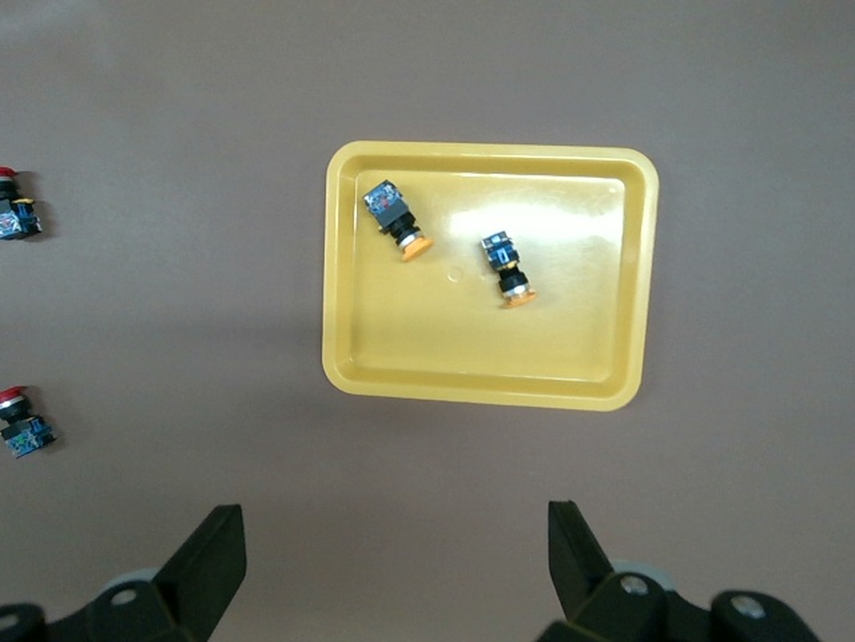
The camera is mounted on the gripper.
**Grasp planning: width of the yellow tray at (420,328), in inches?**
13.0 inches.

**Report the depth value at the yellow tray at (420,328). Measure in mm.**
568 millimetres.

